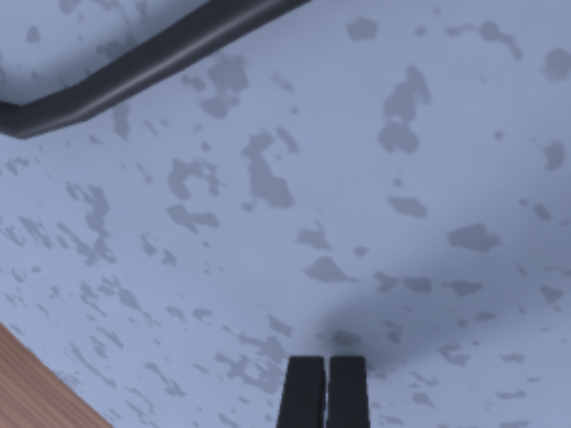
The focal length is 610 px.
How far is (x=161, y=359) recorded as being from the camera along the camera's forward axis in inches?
5.84

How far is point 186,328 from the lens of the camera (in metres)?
0.132

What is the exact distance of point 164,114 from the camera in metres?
0.092

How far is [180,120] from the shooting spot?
0.091 meters

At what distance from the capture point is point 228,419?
0.511 ft

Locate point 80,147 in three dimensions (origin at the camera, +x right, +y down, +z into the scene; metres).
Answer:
(-0.038, -0.012, 0.107)

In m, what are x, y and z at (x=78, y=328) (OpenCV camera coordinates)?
(-0.058, 0.031, 0.159)

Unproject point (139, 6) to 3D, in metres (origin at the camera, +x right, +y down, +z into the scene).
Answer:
(-0.021, -0.029, 0.080)

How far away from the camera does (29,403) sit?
243 millimetres

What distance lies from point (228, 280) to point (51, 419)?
179mm

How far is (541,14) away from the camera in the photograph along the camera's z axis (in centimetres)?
5.8

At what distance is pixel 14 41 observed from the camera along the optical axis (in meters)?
0.096

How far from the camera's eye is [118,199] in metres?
0.111
